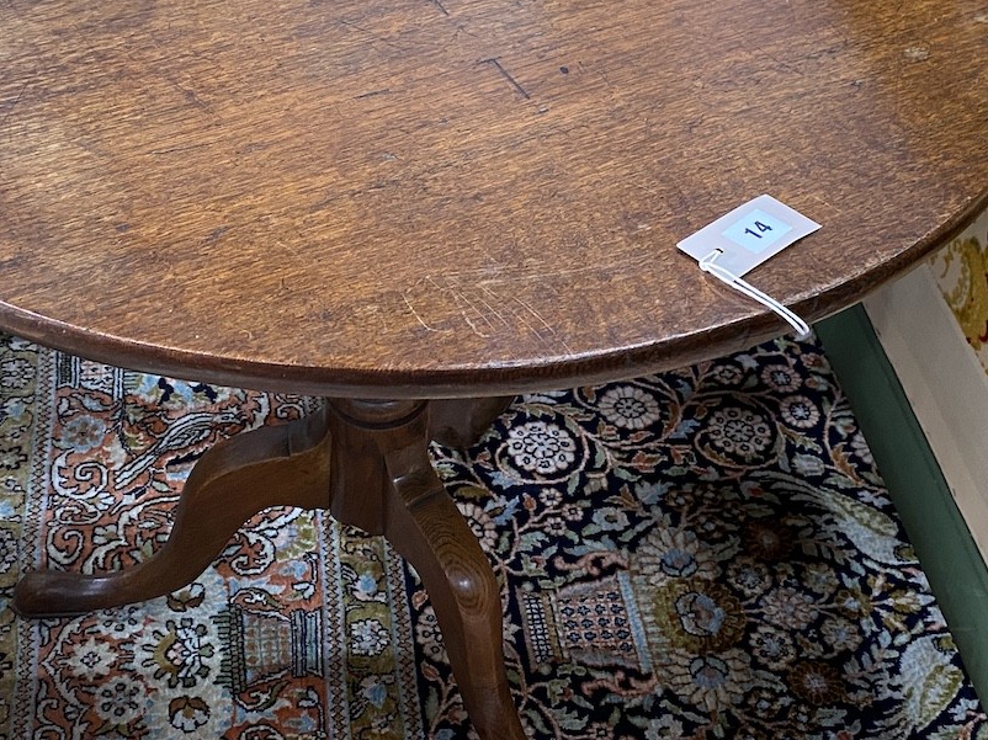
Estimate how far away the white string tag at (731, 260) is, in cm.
75.1
